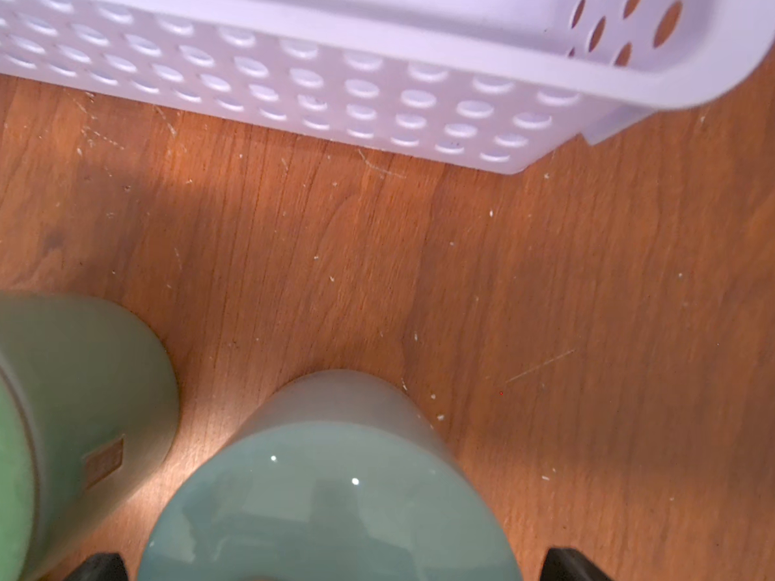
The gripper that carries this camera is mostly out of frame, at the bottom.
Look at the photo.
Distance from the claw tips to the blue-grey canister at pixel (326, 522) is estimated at 0.026 metres.
